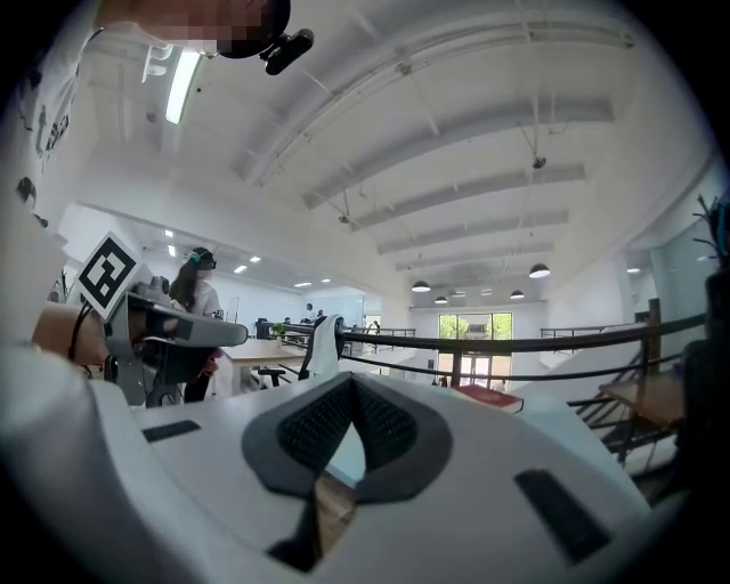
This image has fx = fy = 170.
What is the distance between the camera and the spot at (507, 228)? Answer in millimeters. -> About 3564 mm.
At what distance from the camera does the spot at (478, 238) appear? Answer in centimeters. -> Roughly 437.3 cm from the viewpoint.
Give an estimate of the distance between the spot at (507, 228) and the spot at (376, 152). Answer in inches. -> My estimate is 151.4 in.
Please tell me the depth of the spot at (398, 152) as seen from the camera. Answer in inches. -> It's 89.4 in away.
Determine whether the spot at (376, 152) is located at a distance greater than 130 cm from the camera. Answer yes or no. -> yes
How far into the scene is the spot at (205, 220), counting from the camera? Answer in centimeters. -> Roughly 217.0 cm from the viewpoint.
